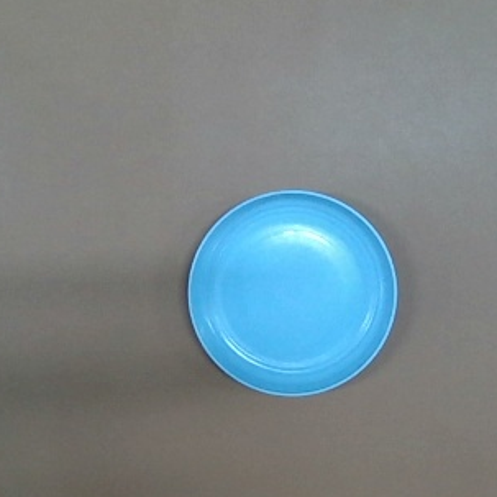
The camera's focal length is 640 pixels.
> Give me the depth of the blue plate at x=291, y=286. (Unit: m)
It's 0.615 meters away.
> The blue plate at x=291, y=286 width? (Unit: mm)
The blue plate at x=291, y=286: about 196 millimeters.
